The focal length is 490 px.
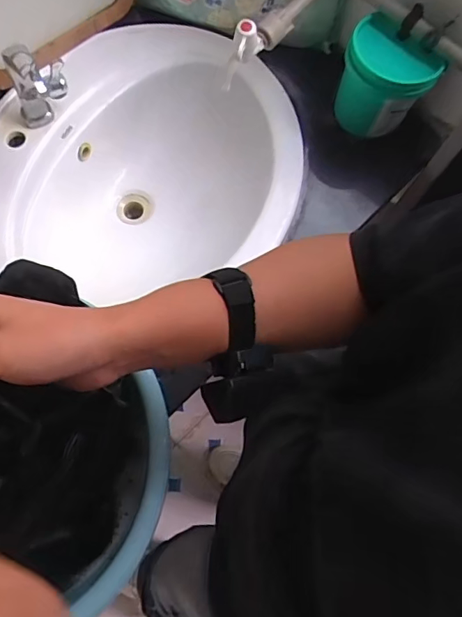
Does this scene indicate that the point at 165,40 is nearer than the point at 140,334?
No

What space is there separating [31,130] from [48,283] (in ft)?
1.142

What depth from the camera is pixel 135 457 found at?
0.504m

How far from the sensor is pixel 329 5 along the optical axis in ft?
2.306

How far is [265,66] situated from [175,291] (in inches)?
21.78

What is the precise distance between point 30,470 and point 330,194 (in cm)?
56.1

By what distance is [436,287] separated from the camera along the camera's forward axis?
32.4 cm

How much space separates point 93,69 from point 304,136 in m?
0.365

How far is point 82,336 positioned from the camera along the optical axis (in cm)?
30.4

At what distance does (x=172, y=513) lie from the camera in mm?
1270

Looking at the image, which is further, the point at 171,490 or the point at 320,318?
the point at 171,490

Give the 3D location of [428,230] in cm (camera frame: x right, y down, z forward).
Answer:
(13.8, -5.5, 35.2)

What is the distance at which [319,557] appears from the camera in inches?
14.46

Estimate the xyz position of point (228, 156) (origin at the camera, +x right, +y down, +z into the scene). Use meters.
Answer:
(-0.004, -0.256, 0.820)

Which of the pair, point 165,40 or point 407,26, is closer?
point 407,26

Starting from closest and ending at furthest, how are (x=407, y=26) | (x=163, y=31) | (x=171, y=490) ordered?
(x=407, y=26) → (x=163, y=31) → (x=171, y=490)

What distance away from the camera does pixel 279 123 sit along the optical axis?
766 millimetres

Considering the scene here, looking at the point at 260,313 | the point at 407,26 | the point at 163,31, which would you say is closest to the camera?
the point at 260,313

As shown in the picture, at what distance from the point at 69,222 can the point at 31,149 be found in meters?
0.119

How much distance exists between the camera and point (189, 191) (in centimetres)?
84.1

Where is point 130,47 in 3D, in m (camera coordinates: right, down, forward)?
(-0.163, -0.423, 0.771)

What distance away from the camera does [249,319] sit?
1.185 feet

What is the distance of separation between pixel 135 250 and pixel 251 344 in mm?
513
